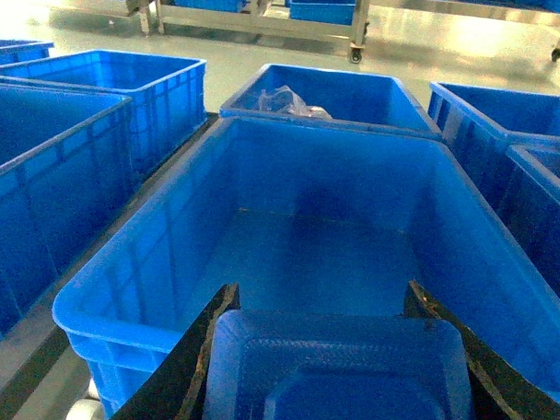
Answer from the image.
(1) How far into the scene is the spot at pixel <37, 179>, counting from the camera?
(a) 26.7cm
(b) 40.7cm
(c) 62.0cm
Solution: b
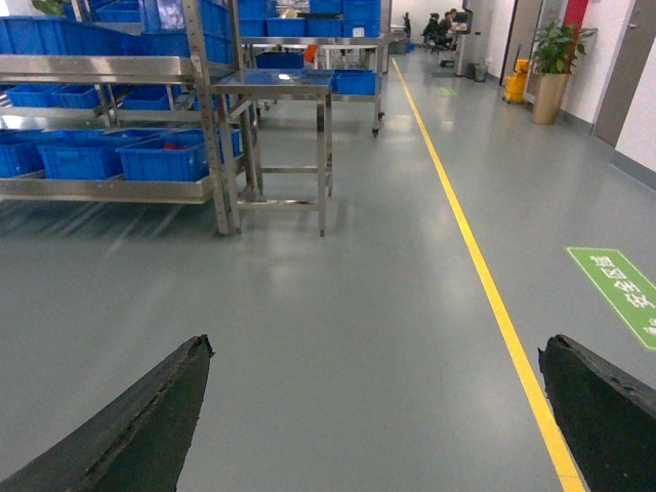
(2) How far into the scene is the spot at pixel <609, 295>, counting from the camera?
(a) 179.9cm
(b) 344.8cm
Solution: a
